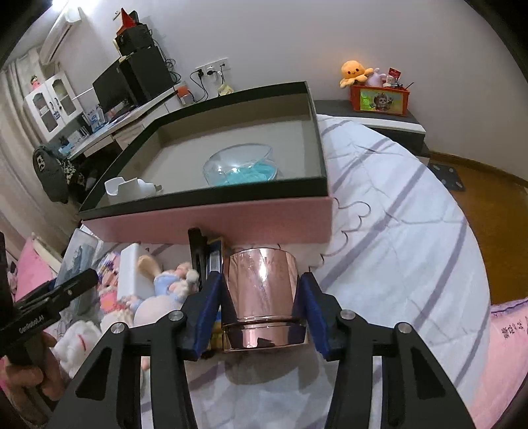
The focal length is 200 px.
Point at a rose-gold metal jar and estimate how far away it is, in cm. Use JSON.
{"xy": [259, 317], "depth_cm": 8.6}
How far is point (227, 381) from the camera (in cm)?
9.9
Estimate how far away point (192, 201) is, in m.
0.13
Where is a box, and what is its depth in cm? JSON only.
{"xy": [365, 99], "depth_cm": 80.5}
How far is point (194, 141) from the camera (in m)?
0.30
